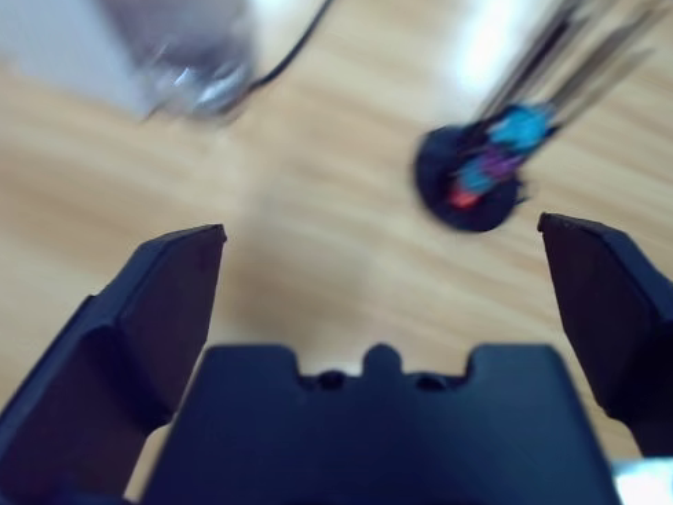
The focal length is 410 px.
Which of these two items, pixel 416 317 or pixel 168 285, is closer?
pixel 168 285

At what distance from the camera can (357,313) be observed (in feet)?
1.128

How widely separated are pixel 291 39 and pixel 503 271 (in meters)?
0.301

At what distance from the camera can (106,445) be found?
80 millimetres

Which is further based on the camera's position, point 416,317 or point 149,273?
point 416,317

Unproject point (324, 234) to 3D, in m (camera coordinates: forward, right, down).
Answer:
(0.358, -0.010, -0.016)

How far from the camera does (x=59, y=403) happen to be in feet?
0.227

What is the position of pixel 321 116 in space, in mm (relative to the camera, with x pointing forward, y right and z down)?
(385, -14, -128)

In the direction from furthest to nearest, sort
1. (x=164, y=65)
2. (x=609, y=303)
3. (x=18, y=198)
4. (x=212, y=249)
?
(x=18, y=198) → (x=164, y=65) → (x=212, y=249) → (x=609, y=303)

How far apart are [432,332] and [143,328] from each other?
0.291m

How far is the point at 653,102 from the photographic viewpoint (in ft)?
1.380

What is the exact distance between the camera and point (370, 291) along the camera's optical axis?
0.349m

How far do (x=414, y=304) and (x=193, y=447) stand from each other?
30.9 cm

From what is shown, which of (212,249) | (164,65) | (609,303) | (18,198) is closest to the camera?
(609,303)

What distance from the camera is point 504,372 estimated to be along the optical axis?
57mm

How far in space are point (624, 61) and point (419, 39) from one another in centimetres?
24.3

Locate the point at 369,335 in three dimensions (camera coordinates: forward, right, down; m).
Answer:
(0.340, 0.028, 0.069)

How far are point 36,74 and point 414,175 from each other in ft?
1.103

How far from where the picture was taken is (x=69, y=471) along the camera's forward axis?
0.230ft

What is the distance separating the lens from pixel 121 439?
84mm

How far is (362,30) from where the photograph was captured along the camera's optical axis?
1.351 feet

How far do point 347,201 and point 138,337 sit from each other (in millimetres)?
295

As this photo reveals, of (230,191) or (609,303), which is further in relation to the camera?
(230,191)
